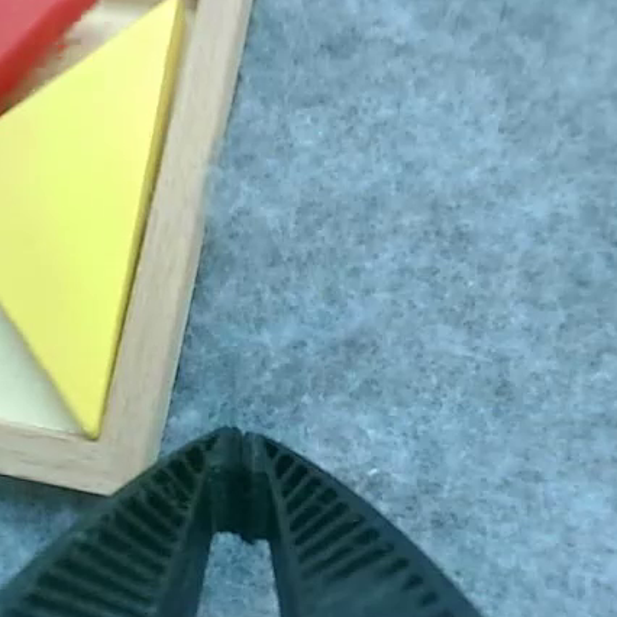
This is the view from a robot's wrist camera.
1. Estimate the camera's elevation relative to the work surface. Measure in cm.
13.8 cm.
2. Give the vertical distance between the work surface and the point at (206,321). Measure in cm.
0.0 cm.
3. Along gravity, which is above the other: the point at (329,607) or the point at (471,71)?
The point at (329,607).
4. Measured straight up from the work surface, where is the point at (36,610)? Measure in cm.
5.6 cm.
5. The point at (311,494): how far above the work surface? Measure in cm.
3.1 cm.
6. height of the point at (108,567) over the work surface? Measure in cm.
4.8 cm.
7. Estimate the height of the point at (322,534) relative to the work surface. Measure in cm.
3.9 cm.
